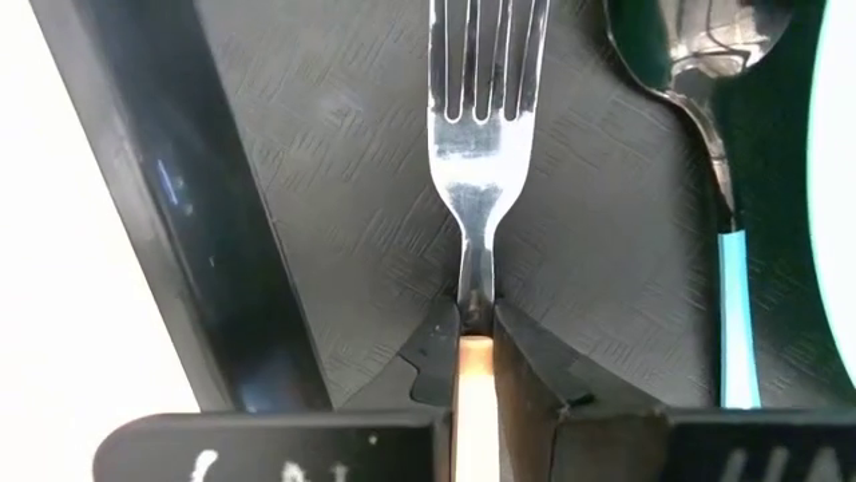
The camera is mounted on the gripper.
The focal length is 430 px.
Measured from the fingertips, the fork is 1.7 inches away.
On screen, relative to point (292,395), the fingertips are higher.
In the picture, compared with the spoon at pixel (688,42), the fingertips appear lower.
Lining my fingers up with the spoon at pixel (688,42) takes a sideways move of 1.7 inches right.
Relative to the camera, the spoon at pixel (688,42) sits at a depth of 3.5 inches.
